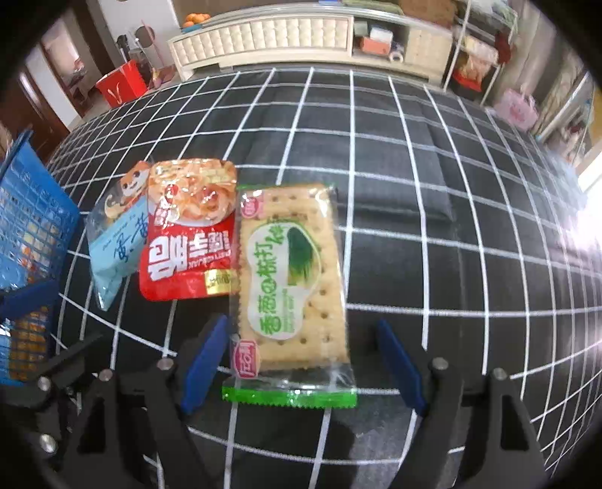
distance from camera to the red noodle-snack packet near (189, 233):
11.5 centimeters
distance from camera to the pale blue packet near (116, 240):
10.9 centimeters
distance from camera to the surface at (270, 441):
9.5 centimeters
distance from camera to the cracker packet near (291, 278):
11.3 centimeters
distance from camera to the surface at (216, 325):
9.6 centimeters
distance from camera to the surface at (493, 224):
13.4 centimeters
